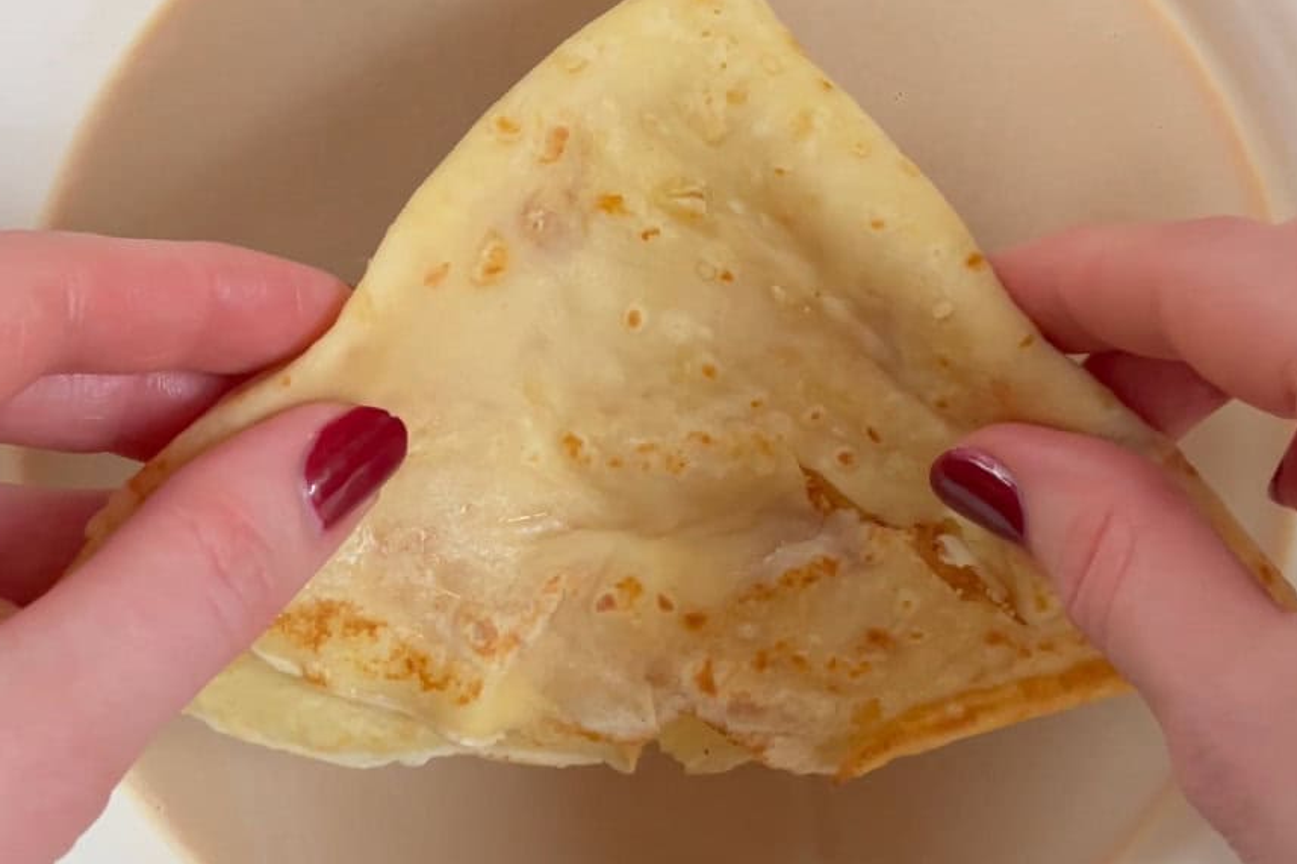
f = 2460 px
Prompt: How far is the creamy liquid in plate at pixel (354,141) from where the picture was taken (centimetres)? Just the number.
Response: 34.5

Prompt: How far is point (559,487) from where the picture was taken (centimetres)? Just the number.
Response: 32.3

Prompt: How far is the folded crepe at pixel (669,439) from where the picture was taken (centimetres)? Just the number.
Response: 32.3

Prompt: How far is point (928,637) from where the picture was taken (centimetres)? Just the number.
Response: 32.5

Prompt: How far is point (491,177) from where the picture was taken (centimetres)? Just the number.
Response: 31.1

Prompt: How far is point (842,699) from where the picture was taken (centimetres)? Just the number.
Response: 32.6

